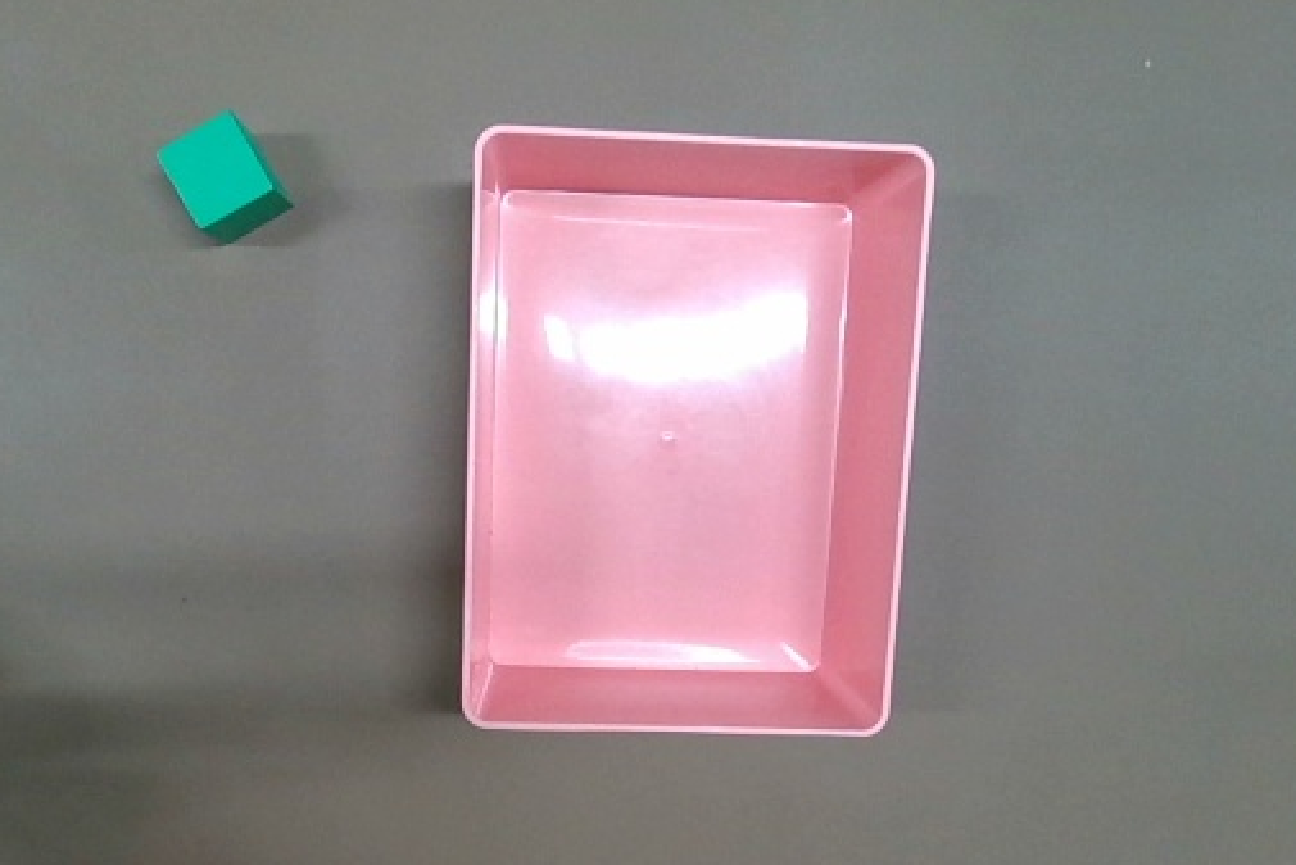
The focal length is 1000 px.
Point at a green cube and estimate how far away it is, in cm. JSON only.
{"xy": [214, 165], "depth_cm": 55.2}
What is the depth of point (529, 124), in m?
0.600
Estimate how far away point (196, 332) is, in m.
0.614
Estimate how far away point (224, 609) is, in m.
0.641
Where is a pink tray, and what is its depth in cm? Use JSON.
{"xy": [699, 306], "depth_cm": 62.0}
